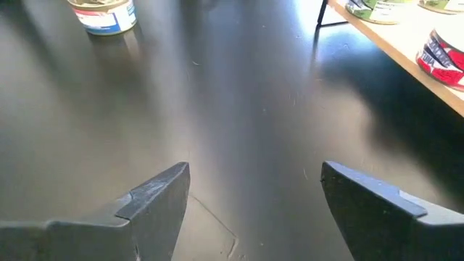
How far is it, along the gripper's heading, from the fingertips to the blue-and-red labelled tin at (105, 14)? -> 266 millimetres
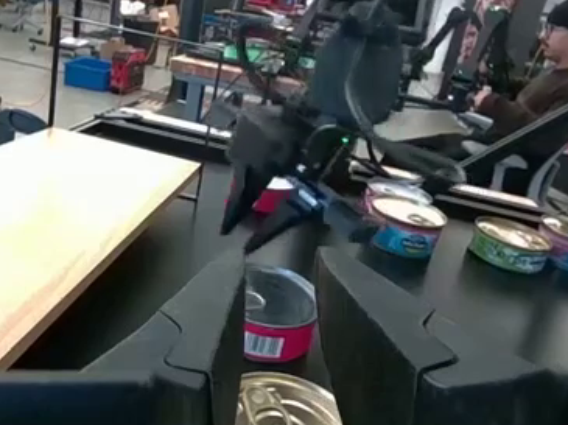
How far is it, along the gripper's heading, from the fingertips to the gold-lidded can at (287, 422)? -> 115 millimetres
